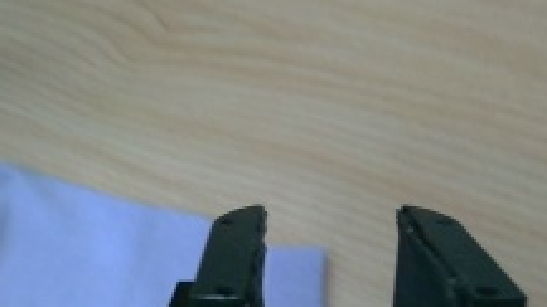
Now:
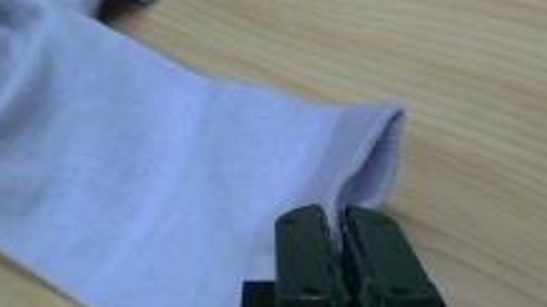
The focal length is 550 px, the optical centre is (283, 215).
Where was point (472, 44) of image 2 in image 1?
[286, 120]
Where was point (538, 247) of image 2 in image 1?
[330, 303]
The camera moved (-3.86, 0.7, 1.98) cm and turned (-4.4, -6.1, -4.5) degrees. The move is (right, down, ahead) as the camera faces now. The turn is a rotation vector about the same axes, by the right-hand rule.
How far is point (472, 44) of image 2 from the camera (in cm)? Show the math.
Same point in image 1: (286, 120)
Lens distortion: small
Corrected for the turn = (286, 120) rotated by (4.4, 6.1, 4.5) degrees = (355, 78)
Parallax in x = 355 - 472 = -117 px
Pixels from centre = 355 - 283 = 72 px
Depth = (focal length * move right - pixels from centre * move ahead) / parallax = (550 * (-3.86) - 72 * 1.98) / (-117) = (-2123 - 142.56) / (-117) = -2265.56 / (-117) = 19.4 cm
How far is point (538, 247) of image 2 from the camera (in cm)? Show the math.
Same point in image 1: (330, 303)
Lens distortion: small
Corrected for the turn = (330, 303) rotated by (4.4, 6.1, 4.5) degrees = (383, 267)
Parallax in x = 383 - 538 = -155 px
Pixels from centre = 383 - 283 = 100 px
Depth = (focal length * move right - pixels from centre * move ahead) / parallax = (550 * (-3.86) - 100 * 1.98) / (-155) = (-2123 - 198) / (-155) = -2321 / (-155) = 15.0 cm
